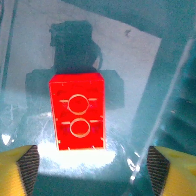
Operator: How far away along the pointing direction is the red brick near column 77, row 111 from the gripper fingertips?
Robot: That'd be 17 mm.
